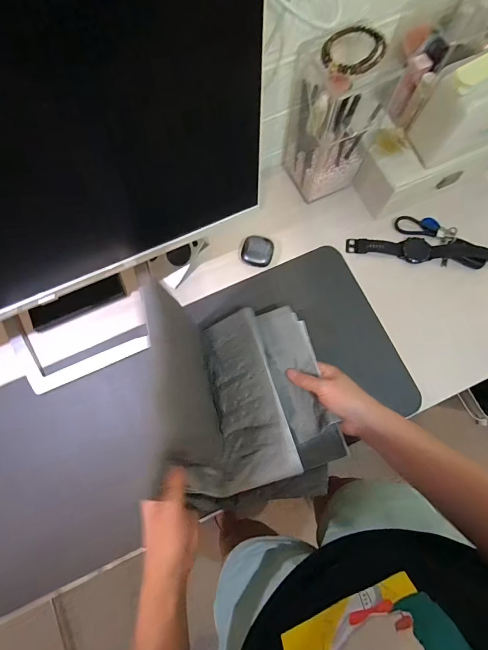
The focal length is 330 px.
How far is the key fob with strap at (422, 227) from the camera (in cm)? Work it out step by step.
Opposite edges: (394, 221), (457, 234)
Real span: about 10.7 cm
Span in pixels = sqrt((457 - 394)^2 + (234 - 221)^2) = 64 px
Depth = focal length * real span / span in pixels = 330 * 10.7 / 64 = 55.2 cm
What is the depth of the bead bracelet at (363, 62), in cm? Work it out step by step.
Opposite edges: (320, 50), (386, 50)
Real span: about 7.6 cm
Span in pixels = 386 - 320 = 66 px
Depth = focal length * real span / span in pixels = 330 * 7.6 / 66 = 38.0 cm
